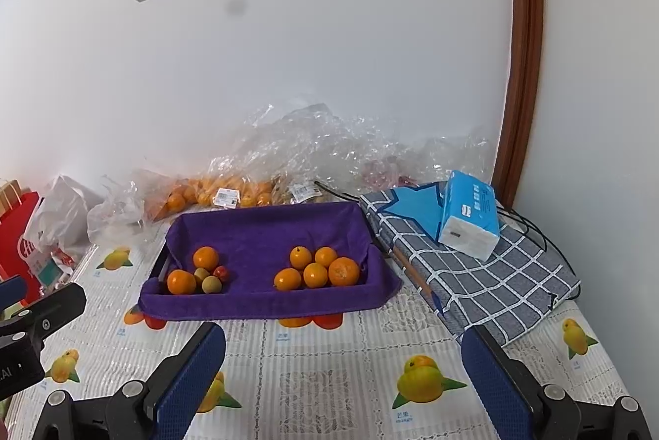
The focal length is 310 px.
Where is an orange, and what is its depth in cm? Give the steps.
Pixel: (344, 272)
Endpoints: (328, 271), (359, 271)
Size in pixels = 359 - 328 = 31 px
True size ≈ 4.1 cm
Distance = focal length · true size / size in pixels = 310 · 4.1 / 31 = 41.0 cm
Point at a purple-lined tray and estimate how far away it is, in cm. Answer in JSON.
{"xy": [254, 243], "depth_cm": 49.1}
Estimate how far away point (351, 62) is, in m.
0.541
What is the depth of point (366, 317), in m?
0.378
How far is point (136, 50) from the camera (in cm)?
45.1
